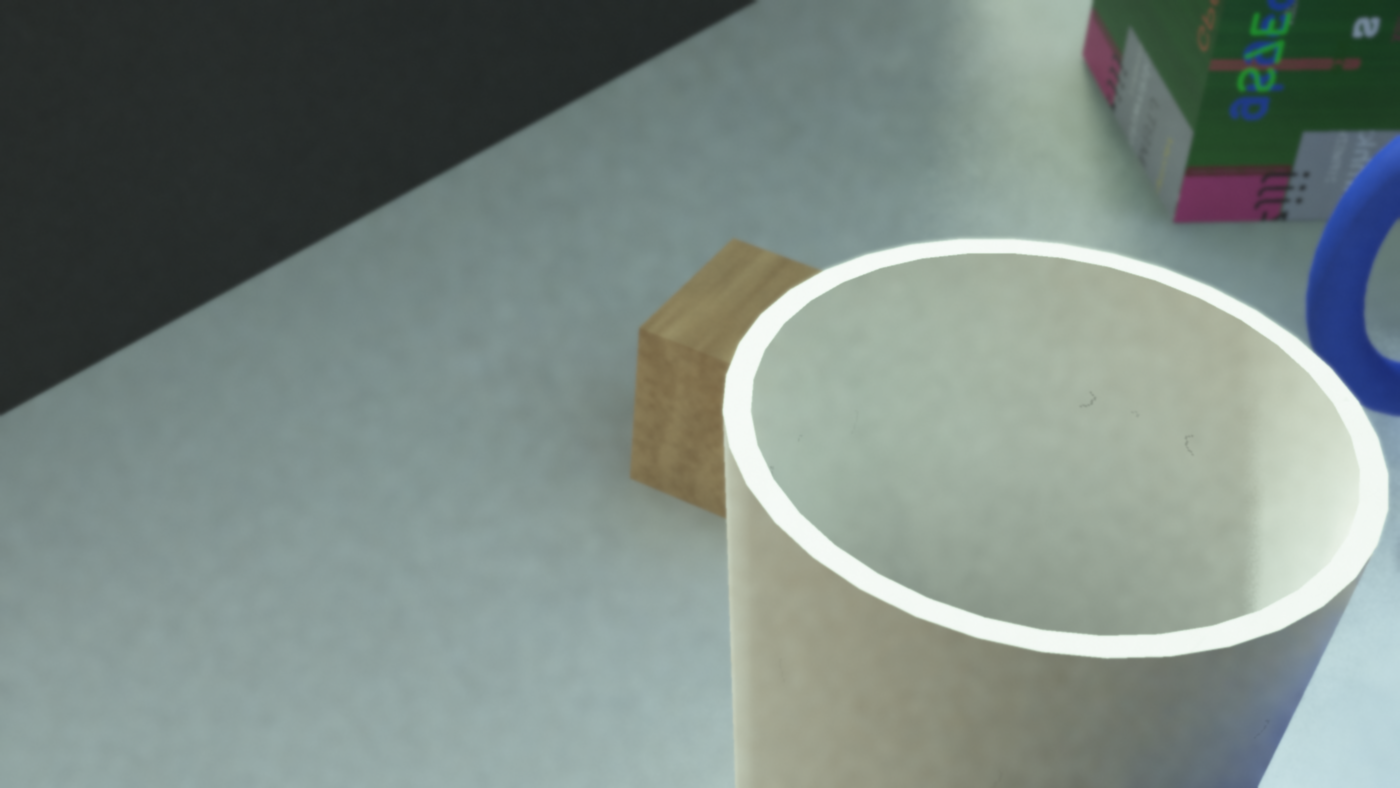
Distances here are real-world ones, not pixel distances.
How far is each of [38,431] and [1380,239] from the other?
0.787 ft

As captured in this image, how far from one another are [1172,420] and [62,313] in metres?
0.222

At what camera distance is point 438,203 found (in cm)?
47.1

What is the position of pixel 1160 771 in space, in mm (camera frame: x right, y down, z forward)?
(48, 39, 229)

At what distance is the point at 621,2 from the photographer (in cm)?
50.7

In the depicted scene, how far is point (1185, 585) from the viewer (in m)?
0.279

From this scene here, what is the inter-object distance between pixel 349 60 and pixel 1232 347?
0.230 m

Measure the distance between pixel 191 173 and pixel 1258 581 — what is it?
23.3 cm

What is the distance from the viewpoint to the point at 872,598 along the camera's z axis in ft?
0.720

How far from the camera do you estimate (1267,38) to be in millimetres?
457

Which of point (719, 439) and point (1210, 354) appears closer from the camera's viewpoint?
point (1210, 354)

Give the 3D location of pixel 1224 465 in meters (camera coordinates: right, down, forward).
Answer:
(0.064, 0.009, 0.269)

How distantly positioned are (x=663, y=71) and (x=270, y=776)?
233 millimetres

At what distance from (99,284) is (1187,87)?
229 millimetres

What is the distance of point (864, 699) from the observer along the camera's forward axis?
0.754 feet

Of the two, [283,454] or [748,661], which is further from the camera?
[283,454]

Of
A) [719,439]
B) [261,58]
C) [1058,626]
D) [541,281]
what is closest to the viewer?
[1058,626]

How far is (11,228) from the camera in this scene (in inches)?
15.27

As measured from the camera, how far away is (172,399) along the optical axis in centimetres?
41.3

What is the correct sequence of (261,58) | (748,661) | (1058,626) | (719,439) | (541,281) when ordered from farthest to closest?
(541,281) → (261,58) → (719,439) → (1058,626) → (748,661)

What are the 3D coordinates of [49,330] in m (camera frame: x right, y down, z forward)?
(-0.120, -0.012, 0.406)

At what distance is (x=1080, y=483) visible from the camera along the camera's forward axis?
0.933 feet
